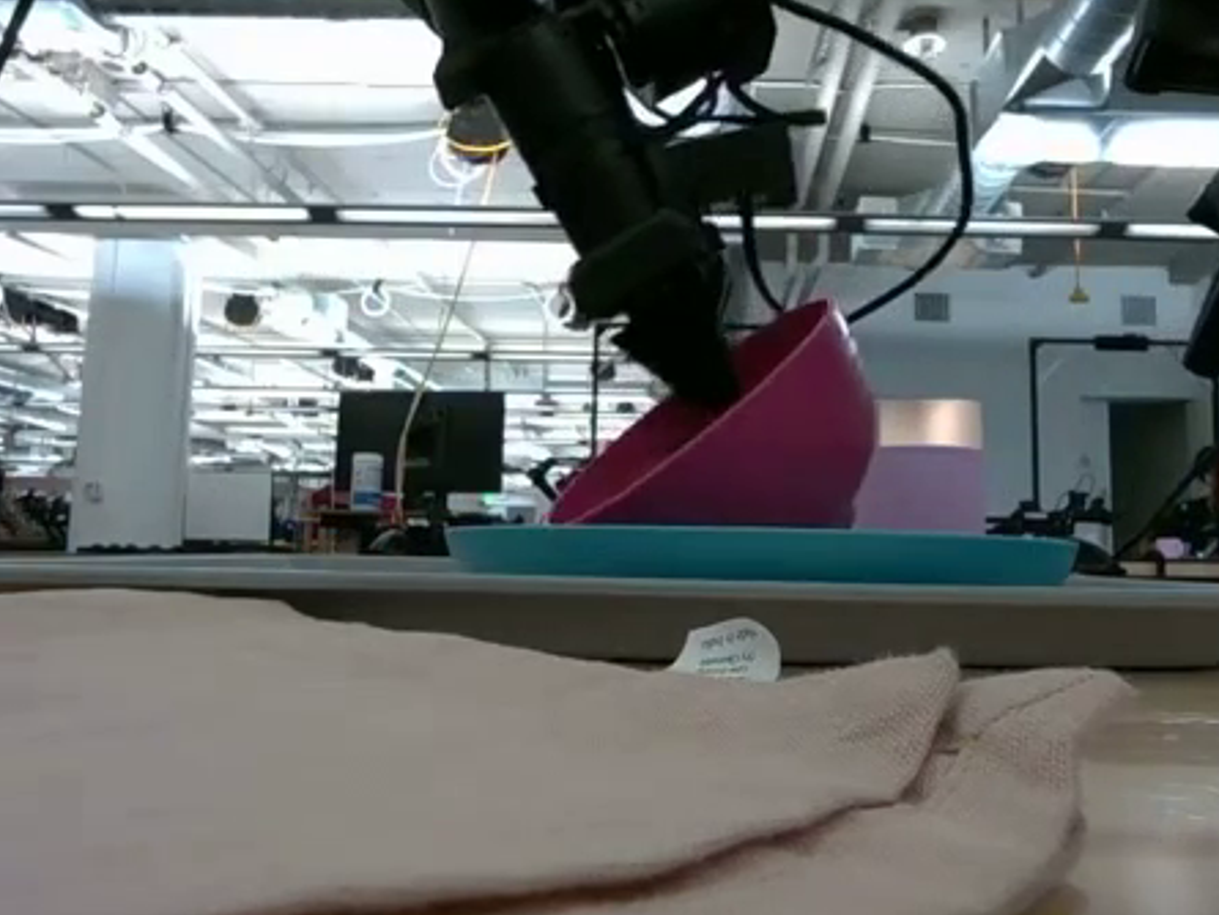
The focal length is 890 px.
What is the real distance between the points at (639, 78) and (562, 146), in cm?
5.6
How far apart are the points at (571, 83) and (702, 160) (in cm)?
6.6
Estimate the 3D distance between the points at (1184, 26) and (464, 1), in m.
0.290
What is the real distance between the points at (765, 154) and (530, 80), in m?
0.108
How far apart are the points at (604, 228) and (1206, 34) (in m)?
0.237
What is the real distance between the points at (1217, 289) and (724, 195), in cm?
19.8
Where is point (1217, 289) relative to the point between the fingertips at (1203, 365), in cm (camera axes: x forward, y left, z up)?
0.2, -0.6, 2.7
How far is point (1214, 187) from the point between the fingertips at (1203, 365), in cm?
7.4
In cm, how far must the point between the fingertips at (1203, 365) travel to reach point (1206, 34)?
10.9
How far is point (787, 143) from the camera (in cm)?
39.5
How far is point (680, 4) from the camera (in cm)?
39.9
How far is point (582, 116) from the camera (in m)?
0.392
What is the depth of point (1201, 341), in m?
0.302
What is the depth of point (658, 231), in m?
0.333
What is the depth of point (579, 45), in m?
0.396
